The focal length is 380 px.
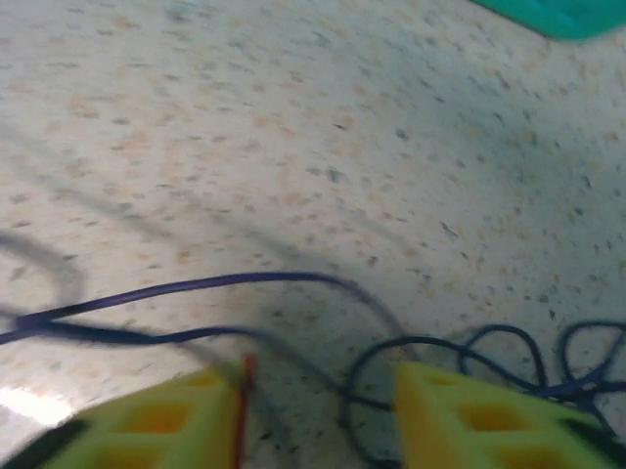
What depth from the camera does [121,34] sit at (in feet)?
0.393

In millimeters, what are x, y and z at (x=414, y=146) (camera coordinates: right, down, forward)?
(32, -30, 123)

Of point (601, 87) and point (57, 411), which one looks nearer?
point (57, 411)

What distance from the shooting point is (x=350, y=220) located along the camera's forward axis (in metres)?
0.119

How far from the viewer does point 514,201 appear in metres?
0.123

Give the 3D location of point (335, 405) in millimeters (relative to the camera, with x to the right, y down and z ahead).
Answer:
(6, 49, 112)

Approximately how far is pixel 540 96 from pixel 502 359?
8.8 centimetres

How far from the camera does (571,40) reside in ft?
0.406

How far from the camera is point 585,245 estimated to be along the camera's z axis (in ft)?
0.405

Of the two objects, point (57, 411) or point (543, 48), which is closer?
point (57, 411)

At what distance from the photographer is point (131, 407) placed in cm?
6.9

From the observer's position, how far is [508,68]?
0.422 ft

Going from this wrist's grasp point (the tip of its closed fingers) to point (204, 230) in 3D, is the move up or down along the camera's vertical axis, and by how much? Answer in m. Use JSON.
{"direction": "up", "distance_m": 0.037}

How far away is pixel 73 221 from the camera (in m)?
0.112

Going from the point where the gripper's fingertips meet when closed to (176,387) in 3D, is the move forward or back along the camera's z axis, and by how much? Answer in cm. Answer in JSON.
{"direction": "back", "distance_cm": 1.7}

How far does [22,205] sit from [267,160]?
0.073 m

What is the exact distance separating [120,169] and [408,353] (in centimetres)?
10.3

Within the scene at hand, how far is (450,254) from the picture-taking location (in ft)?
0.393

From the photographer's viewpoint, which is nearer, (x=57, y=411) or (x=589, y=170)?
(x=57, y=411)

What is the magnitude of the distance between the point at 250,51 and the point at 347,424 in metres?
0.119

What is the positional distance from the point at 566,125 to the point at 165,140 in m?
0.131

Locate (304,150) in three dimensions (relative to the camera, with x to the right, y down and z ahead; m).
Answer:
(-0.003, -0.027, 0.120)

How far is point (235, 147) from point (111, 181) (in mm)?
39

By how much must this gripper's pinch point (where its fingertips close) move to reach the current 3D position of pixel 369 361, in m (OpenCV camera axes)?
(0.015, 0.002, 0.021)

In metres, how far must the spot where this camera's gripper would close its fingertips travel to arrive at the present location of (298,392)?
0.022
